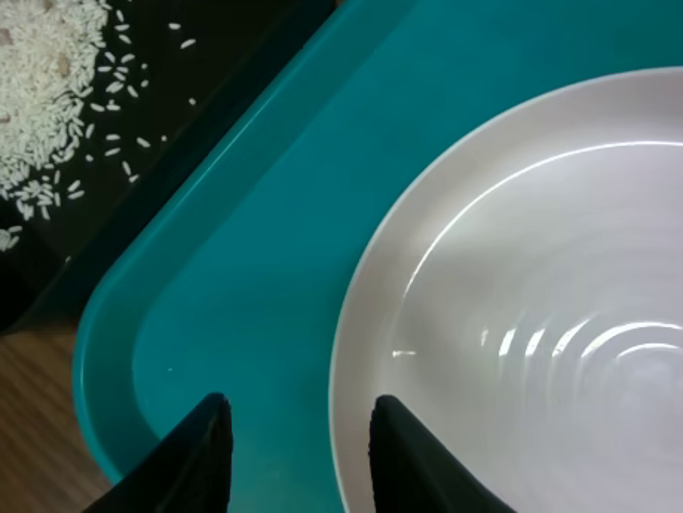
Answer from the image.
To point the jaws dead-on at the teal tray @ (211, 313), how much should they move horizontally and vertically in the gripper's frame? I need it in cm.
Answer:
You'd move 3.2 centimeters to the left and 2.5 centimeters down.
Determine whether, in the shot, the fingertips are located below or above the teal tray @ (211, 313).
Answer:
In the shot, the fingertips are below the teal tray @ (211, 313).
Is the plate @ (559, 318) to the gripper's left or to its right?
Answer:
Right, no doubt.
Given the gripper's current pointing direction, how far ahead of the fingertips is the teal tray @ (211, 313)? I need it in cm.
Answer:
The teal tray @ (211, 313) is 7.7 centimeters ahead.
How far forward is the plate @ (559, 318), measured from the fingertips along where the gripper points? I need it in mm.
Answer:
52 millimeters.
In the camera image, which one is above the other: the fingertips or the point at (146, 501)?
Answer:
In the camera image, the fingertips are above the point at (146, 501).
